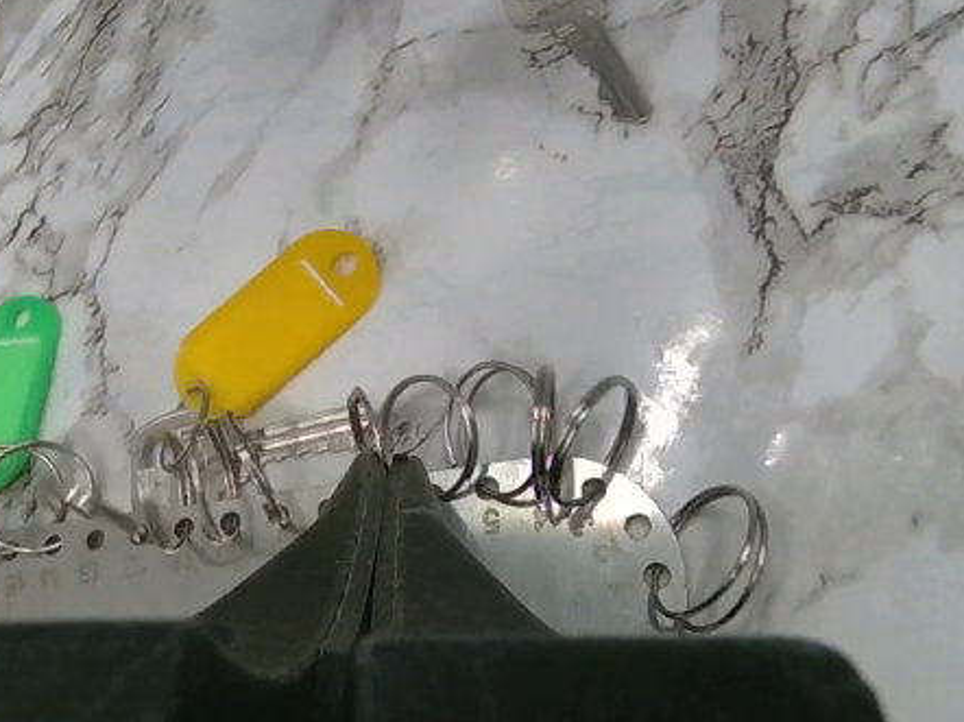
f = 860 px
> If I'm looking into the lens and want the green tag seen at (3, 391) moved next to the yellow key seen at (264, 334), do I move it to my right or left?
left
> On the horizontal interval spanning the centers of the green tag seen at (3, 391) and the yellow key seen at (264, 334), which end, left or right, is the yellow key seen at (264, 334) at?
right
